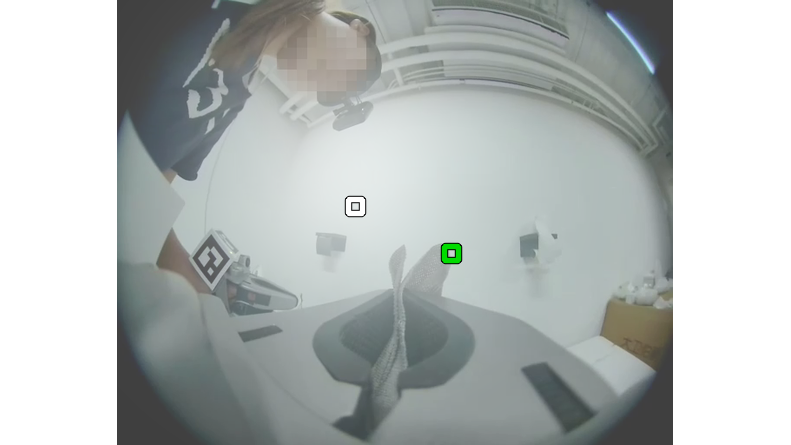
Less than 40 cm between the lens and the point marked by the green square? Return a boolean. False
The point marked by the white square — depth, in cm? 87 cm
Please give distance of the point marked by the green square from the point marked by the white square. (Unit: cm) 67 cm
